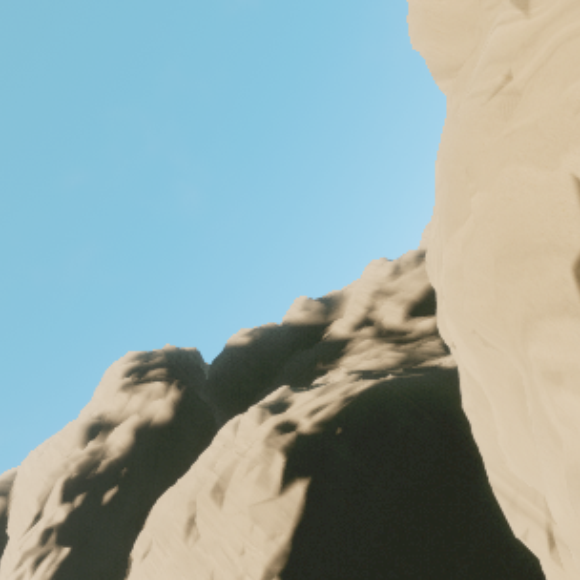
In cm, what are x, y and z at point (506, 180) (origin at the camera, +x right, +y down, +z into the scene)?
(417, -211, 1129)

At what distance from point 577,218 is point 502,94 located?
3.72 metres

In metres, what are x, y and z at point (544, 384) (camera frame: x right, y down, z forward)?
(4.93, 1.79, 11.43)

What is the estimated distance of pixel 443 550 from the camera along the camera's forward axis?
4751cm

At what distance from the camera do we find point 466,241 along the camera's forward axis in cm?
1326

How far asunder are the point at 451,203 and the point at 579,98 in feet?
14.8

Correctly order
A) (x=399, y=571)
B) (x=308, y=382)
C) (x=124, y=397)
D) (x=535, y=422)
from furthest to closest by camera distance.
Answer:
(x=124, y=397)
(x=308, y=382)
(x=399, y=571)
(x=535, y=422)

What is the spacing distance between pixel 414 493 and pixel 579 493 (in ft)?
137

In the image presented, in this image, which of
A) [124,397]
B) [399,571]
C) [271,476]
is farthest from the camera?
[124,397]

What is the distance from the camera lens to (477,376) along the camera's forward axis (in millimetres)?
16677

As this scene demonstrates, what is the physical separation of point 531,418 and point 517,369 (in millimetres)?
1183

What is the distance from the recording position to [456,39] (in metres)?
21.5

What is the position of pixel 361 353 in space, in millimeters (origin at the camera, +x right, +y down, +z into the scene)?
(9310, 7870, 76370)

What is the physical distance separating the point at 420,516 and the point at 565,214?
4462 centimetres

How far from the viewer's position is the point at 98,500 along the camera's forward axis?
66.8 meters

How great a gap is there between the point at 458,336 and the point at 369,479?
37570 millimetres

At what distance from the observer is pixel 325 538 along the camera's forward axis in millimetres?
47067

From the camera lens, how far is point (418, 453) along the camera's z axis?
53290mm

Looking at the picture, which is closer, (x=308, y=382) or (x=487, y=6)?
(x=487, y=6)

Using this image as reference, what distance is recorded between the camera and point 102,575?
62778 mm

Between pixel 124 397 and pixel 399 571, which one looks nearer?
pixel 399 571

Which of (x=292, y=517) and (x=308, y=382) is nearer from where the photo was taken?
(x=292, y=517)

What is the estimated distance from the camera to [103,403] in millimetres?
81053
